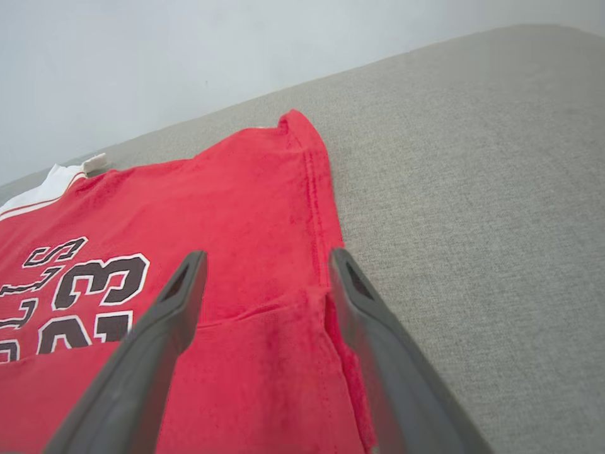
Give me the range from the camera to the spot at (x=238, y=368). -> 15.6 centimeters
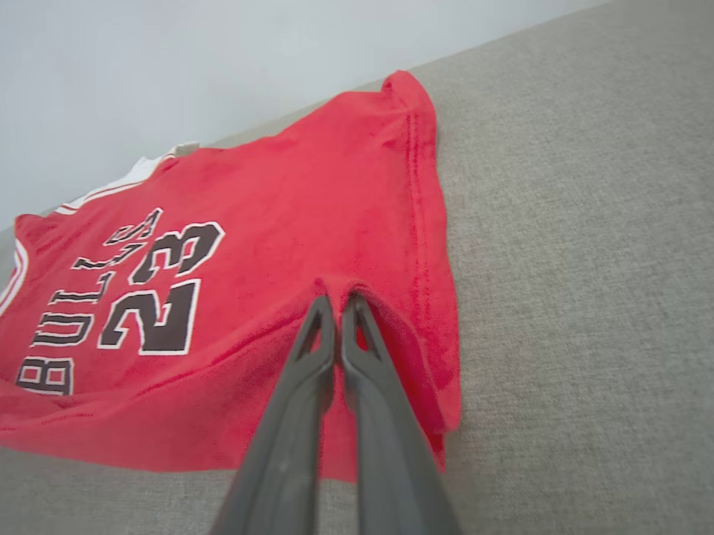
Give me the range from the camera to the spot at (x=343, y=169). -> 23.6 centimeters
